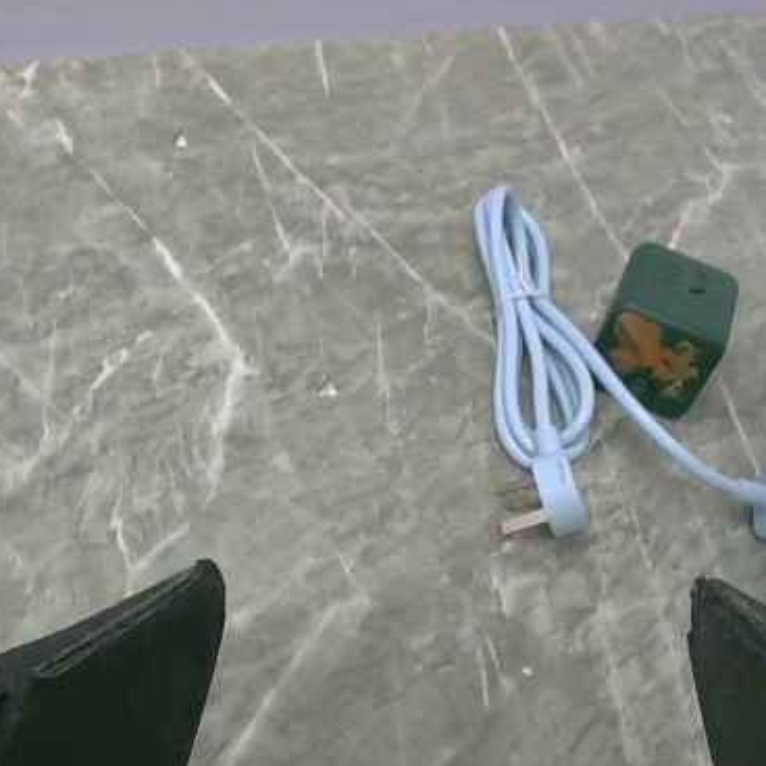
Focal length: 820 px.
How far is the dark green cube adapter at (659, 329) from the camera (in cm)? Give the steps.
True size: about 5.7 cm
Opposite edges: (609, 308), (722, 357)
Size in the image = sqrt((722 - 609)^2 + (357 - 308)^2) = 123 px
Depth = focal length * true size / size in the image = 820 * 5.7 / 123 = 38.0 cm
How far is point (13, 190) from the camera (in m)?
0.408
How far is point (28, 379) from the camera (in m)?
0.346
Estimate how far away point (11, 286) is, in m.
0.373
